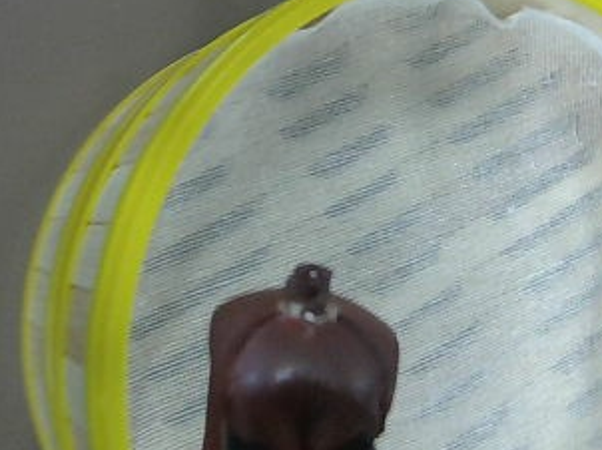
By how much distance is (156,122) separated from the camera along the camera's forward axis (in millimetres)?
252

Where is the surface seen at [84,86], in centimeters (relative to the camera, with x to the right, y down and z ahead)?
(-8.1, -5.2, 33.7)

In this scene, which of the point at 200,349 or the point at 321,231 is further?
the point at 321,231

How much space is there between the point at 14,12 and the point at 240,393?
0.22 meters

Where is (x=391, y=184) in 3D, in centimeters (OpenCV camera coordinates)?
(2.9, -1.3, 30.0)

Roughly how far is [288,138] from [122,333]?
0.285 feet

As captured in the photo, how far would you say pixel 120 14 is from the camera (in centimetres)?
34.3

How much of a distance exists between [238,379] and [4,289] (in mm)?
195

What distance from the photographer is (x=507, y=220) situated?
0.32 metres

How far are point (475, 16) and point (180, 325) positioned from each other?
13.5cm

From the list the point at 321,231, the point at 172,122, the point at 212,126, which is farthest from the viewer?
the point at 321,231

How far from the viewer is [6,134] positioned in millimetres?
326

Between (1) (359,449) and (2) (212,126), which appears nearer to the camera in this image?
(1) (359,449)

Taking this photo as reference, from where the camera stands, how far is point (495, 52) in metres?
0.30

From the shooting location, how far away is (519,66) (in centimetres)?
30.7

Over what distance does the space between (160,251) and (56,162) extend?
0.09 metres

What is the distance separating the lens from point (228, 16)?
36.2 cm

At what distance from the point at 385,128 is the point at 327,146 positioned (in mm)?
21

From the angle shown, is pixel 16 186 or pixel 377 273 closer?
pixel 377 273

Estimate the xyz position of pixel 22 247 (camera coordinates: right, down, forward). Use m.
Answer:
(-0.100, 0.009, 0.329)

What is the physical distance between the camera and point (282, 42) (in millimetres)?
261

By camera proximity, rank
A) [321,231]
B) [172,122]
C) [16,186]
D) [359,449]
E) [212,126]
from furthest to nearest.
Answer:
[16,186], [321,231], [212,126], [172,122], [359,449]

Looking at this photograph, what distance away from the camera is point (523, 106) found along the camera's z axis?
0.31 metres
